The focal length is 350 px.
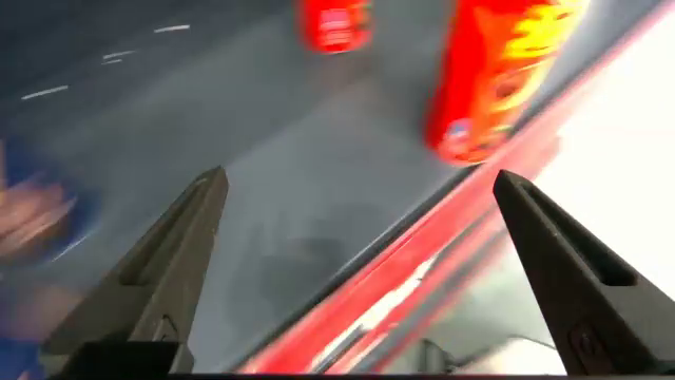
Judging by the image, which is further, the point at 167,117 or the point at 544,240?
the point at 167,117

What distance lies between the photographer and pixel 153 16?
330 millimetres

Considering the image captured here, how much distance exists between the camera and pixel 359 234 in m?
0.25

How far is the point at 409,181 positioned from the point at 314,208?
0.259 feet

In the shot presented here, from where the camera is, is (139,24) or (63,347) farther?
(139,24)

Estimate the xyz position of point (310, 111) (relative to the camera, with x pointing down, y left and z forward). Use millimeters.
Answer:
(-81, 29, 325)

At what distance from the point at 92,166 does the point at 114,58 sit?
0.360ft

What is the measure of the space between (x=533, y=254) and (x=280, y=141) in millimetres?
245

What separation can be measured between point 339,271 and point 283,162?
0.11 m

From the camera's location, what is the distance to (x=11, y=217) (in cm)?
22.0

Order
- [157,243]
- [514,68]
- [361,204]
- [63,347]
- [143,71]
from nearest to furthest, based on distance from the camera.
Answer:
[63,347], [157,243], [514,68], [361,204], [143,71]

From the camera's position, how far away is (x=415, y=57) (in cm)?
34.9

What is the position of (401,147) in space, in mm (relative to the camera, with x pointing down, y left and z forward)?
(-42, -52, 292)

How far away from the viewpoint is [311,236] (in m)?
0.26

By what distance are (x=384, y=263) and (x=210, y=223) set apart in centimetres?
15.9

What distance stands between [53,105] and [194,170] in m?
0.16

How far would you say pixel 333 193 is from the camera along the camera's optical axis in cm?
27.5

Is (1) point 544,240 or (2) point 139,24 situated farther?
(2) point 139,24

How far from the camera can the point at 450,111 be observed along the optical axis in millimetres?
252

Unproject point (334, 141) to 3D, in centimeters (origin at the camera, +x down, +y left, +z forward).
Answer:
(-4.9, 0.6, 30.3)

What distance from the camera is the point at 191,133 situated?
0.32 m

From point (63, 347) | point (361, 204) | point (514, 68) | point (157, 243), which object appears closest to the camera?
point (63, 347)

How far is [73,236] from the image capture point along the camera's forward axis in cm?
26.5
